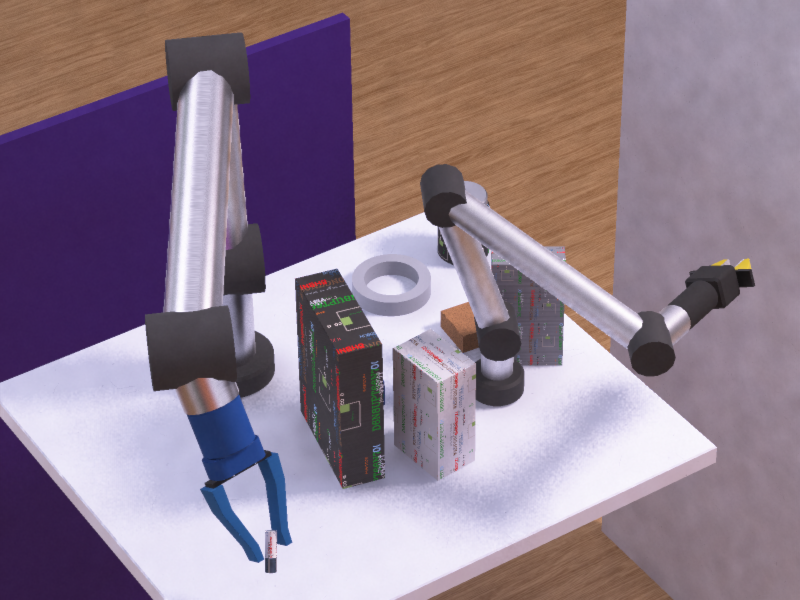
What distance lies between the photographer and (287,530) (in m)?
3.25

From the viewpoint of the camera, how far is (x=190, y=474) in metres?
3.49

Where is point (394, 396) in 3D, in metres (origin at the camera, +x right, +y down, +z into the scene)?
(-0.007, 0.123, 3.475)

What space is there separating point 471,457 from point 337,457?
177 mm

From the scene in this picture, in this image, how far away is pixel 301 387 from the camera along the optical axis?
3549 mm

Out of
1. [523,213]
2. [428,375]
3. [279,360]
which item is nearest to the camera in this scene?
[428,375]

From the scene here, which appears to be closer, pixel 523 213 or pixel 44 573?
pixel 44 573

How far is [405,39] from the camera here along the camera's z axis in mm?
5801

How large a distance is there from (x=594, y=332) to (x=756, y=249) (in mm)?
1145

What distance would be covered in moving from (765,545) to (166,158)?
108.9 centimetres

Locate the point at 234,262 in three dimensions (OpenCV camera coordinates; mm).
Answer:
(-212, -48, 3491)

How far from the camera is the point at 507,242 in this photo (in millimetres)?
3362

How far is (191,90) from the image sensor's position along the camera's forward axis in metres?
3.38

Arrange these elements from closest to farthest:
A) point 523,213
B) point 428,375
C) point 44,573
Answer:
1. point 428,375
2. point 44,573
3. point 523,213

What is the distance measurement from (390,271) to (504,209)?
153.4 cm

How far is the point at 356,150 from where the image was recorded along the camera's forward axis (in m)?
5.48

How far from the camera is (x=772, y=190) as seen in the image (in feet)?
12.48

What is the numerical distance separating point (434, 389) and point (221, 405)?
33.2cm

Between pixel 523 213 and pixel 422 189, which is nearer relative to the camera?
pixel 422 189

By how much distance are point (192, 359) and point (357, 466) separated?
38.9cm

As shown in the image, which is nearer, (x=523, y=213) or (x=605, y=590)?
(x=605, y=590)

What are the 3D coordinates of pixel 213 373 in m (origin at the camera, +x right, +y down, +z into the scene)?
(-0.216, 0.085, 3.152)

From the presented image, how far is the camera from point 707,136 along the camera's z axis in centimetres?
389.5
